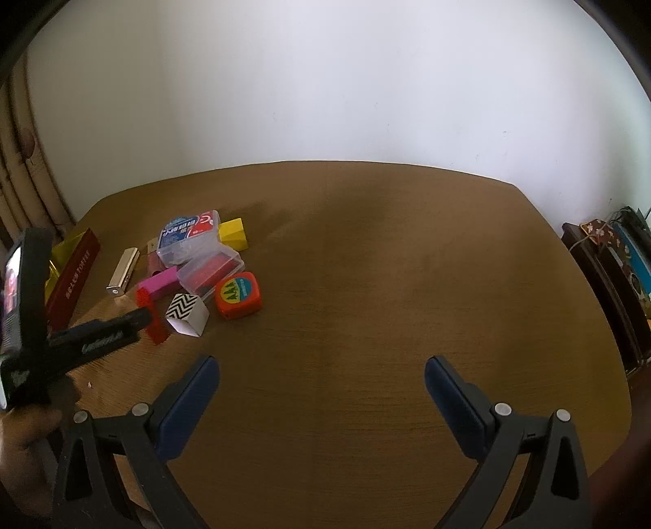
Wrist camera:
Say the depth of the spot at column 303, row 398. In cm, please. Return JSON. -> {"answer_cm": 18.2}
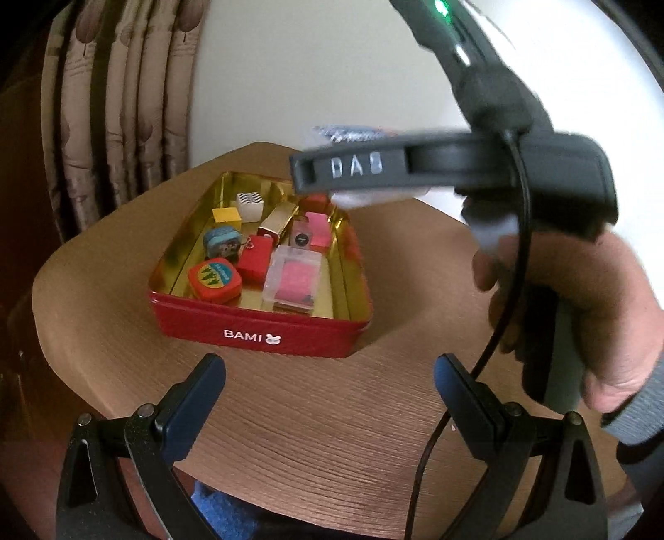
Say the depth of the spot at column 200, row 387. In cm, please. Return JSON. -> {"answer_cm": 7.9}
